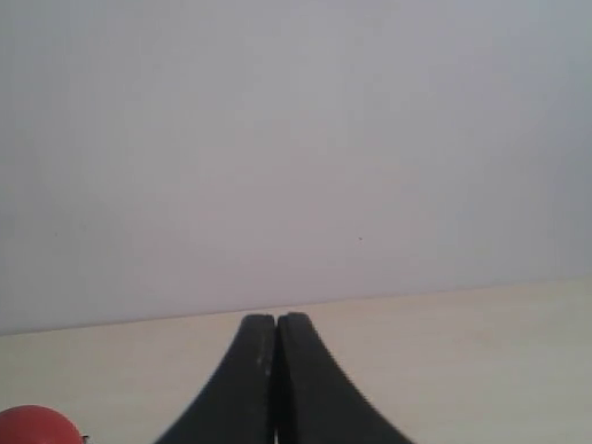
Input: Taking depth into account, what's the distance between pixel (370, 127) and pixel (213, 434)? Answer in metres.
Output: Roughly 0.591 m in a straight line.
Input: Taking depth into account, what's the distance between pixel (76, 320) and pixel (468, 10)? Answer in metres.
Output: Roughly 0.582 m in a straight line.
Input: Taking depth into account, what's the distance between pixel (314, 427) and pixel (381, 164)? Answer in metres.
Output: Roughly 0.596 m in a straight line.
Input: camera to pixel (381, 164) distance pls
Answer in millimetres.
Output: Estimated at 657 mm.
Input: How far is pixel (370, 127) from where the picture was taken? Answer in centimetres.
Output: 64.2 cm.
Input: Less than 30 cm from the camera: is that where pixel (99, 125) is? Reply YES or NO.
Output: NO
